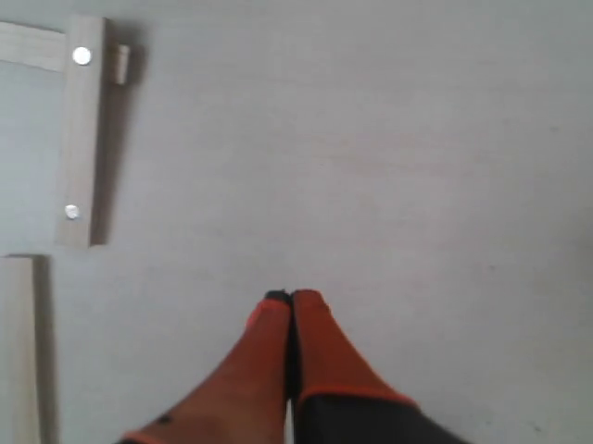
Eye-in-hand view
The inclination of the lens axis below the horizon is 79°.
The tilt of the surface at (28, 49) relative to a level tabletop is 7°.
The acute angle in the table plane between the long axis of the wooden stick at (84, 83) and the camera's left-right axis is 79°.
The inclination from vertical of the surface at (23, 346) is 86°.
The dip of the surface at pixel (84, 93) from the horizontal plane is 6°.
